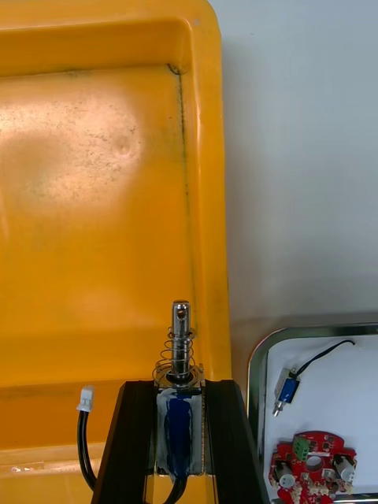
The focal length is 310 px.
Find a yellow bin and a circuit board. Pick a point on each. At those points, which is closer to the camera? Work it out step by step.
Yellow bin: pixel (112, 183), depth: about 24.8 cm
Circuit board: pixel (310, 468), depth: about 32.6 cm
Compare the depths: 24.8 < 32.6
Closer to the camera: yellow bin
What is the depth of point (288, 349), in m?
0.293
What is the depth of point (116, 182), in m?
0.248
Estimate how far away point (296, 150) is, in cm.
24.7
